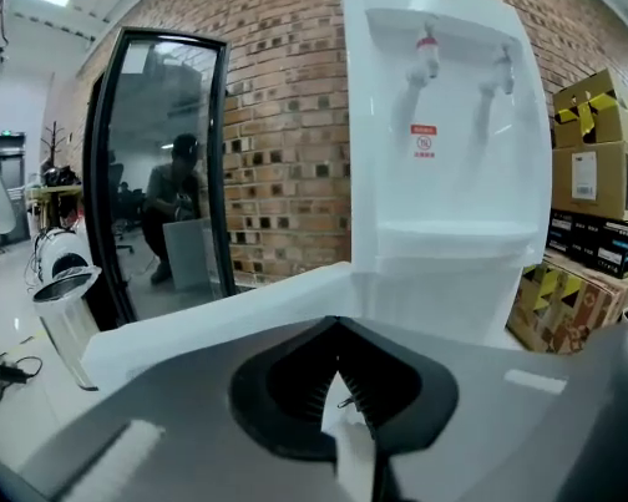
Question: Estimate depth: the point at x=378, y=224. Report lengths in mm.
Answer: 202 mm, roughly.

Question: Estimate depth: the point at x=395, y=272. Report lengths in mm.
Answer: 212 mm, roughly.

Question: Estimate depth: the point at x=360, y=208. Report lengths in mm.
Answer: 200 mm, roughly.

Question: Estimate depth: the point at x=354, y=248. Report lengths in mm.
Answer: 217 mm, roughly.

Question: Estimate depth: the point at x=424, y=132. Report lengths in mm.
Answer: 179 mm, roughly.

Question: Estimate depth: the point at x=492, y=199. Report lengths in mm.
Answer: 183 mm, roughly.

